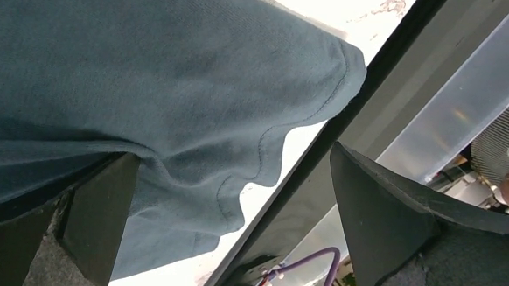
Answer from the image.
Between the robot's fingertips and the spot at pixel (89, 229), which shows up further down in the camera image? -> The spot at pixel (89, 229).
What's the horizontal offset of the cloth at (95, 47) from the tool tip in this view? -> Left 3.9 centimetres.
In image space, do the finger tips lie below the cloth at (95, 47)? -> Yes.
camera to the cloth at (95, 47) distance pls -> Around 10.0 centimetres.
